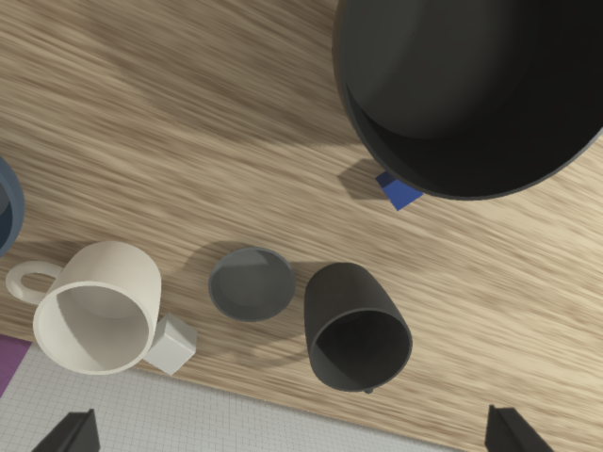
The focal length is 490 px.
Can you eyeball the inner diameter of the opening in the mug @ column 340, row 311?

About 0.082 m.

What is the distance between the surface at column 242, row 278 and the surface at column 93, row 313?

About 0.141 m.

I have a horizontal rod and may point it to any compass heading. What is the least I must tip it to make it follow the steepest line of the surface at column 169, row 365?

About 0 degrees.

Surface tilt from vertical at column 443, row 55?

About 90 degrees.

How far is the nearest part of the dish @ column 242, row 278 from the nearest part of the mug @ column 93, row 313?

About 0.042 m.

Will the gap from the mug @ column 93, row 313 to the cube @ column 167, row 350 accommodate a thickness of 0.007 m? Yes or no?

Yes.

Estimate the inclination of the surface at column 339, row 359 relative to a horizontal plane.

About 86 degrees.

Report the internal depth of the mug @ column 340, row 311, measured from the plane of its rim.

About 0.085 m.

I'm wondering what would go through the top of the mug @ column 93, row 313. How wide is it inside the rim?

About 0.082 m.

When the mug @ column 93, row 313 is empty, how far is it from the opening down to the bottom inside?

About 0.069 m.

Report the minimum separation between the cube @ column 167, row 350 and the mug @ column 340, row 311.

About 0.104 m.

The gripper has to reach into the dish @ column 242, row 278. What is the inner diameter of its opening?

About 0.075 m.

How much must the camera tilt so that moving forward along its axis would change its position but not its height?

About 64 degrees.

